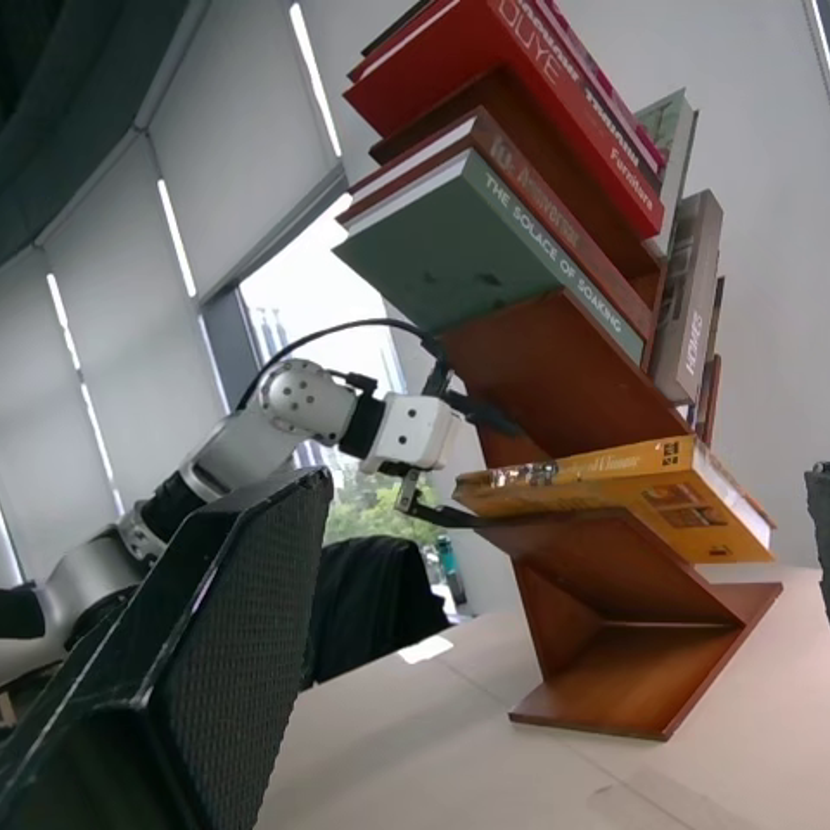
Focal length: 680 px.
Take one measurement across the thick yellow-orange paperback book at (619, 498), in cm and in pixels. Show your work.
Physical size ≈ 23.2 cm
Opposite edges: (457, 498), (751, 498)
Size in pixels = 751 - 457 = 294 px
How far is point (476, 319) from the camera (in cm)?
56.4
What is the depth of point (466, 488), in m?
0.568
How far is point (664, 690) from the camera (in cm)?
54.9
